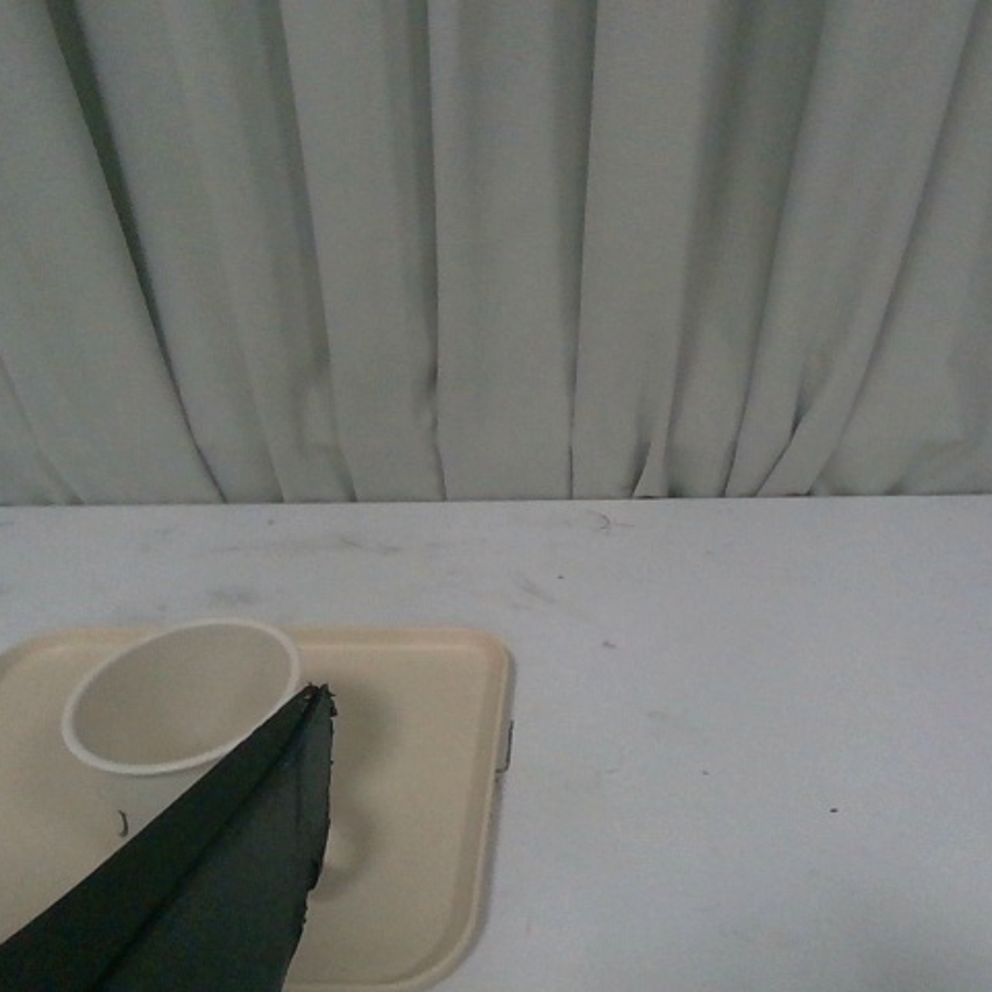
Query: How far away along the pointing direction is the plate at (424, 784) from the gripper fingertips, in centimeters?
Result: 21.3 cm
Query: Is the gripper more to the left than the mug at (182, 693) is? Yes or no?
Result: No
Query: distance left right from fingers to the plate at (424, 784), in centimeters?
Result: 8.2 cm to the left
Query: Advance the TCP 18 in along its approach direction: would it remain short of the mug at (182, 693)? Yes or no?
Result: No
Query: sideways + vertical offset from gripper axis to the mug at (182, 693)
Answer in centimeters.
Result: 19.5 cm to the left; 20.6 cm down
